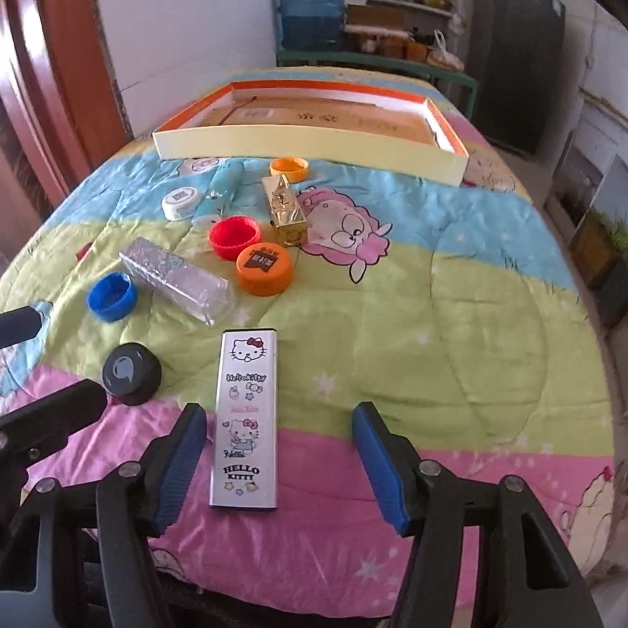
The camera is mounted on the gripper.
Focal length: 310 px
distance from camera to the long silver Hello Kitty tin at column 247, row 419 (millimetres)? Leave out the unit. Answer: 116
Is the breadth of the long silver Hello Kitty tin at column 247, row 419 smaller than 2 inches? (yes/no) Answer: yes
